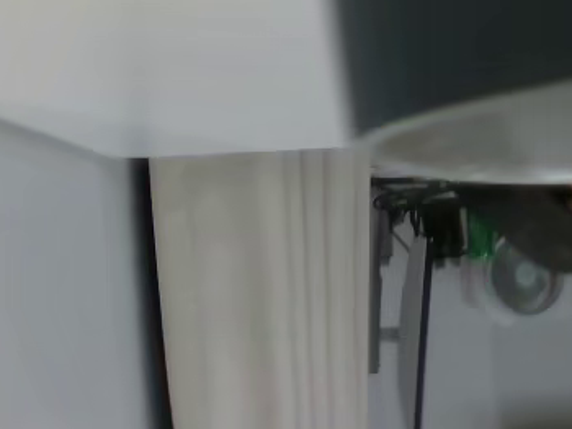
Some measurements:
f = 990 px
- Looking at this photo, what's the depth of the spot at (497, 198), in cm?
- 200.3 cm
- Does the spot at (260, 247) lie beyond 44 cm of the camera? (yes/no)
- yes
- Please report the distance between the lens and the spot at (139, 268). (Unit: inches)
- 33.5 in
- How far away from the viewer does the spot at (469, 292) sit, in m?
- 3.371 m
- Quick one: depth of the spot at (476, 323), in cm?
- 338.6 cm
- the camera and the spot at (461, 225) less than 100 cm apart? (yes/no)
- no
